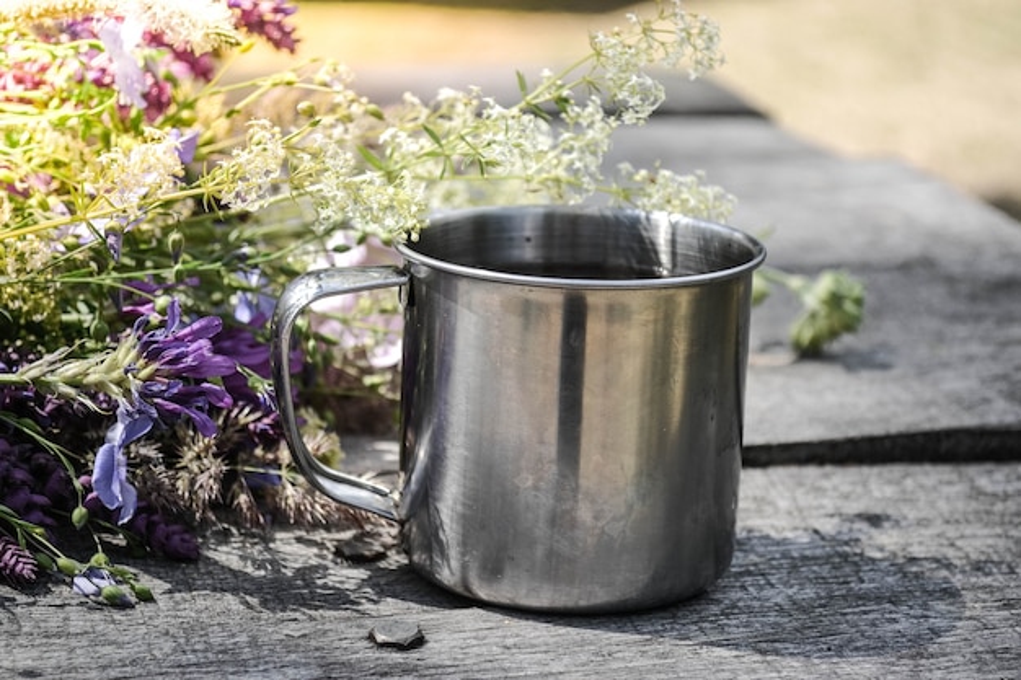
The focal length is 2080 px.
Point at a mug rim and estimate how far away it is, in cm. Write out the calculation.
Location: (583, 281)
Opposite edges: (397, 245), (765, 255)
Size in the image = √((765 - 397)² + (255 - 245)²) = 368 px
Physical size ≈ 8.1 cm
Distance from the camera = focal length × physical size / size in the image = 2080 × 8.1 / 368 = 45.8 cm
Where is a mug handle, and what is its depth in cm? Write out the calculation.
Location: (284, 384)
Opposite edges: (317, 273), (333, 498)
Size in the image = √((333 - 317)² + (498 - 273)²) = 226 px
Physical size ≈ 4.9 cm
Distance from the camera = focal length × physical size / size in the image = 2080 × 4.9 / 226 = 45.1 cm
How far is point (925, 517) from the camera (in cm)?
51.2
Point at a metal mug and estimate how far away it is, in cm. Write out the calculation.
Location: (556, 403)
Opposite edges: (449, 212), (674, 599)
Size in the image = √((674 - 449)² + (599 - 212)²) = 448 px
Physical size ≈ 9.6 cm
Distance from the camera = focal length × physical size / size in the image = 2080 × 9.6 / 448 = 44.6 cm
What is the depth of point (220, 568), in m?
0.463
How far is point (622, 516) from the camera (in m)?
0.443
